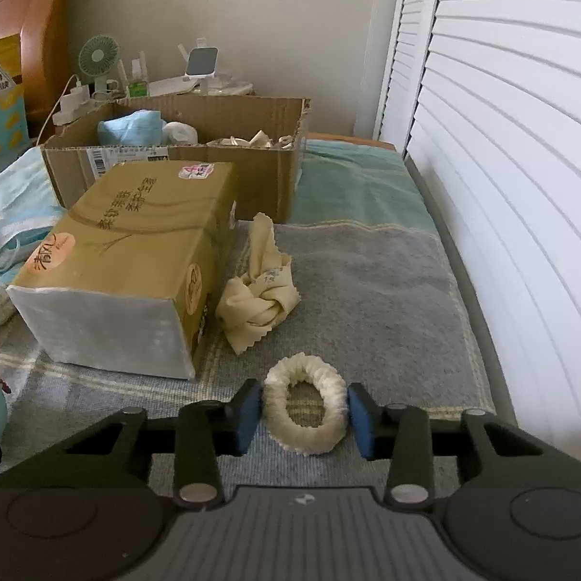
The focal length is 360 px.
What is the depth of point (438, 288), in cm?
23.0
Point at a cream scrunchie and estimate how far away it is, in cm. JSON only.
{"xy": [305, 439], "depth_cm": 14.5}
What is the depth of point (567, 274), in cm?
14.7
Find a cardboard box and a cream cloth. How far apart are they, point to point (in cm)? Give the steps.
Cardboard box: at (120, 290), depth ≈ 13.3 cm
Cream cloth: at (259, 299), depth ≈ 18.3 cm
Offset across the image ≈ 5.2 cm
Depth offset = 18.3 − 13.3 = 5.0 cm
Total distance = √(offset across the image² + depth offset²) = √(5.2² + 5.0²) = 7.2 cm
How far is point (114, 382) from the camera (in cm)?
16.6
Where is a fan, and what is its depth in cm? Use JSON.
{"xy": [99, 55], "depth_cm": 55.6}
